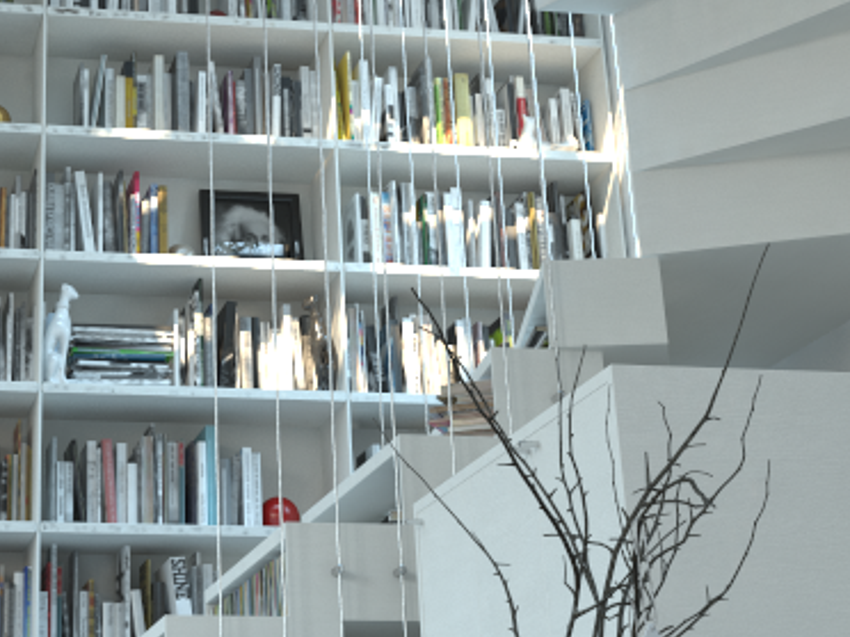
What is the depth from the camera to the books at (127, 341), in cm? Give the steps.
Opposite edges: (70, 339), (171, 340)
Physical size parallel to the image plane ≈ 28.2 cm
Size in the image = √((171 − 70)² + (340 − 339)²) = 101 px
Focal length ≈ 2030 px
Depth = focal length × physical size ÷ size in the image = 2030 × 28.2 ÷ 101 = 566.8 cm
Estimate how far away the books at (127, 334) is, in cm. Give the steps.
Opposite edges: (70, 334), (171, 337)
Physical size parallel to the image plane ≈ 28.3 cm
Size in the image = √((171 − 70)² + (337 − 334)²) = 101 px
Depth = focal length × physical size ÷ size in the image = 2030 × 28.3 ÷ 101 = 568.8 cm
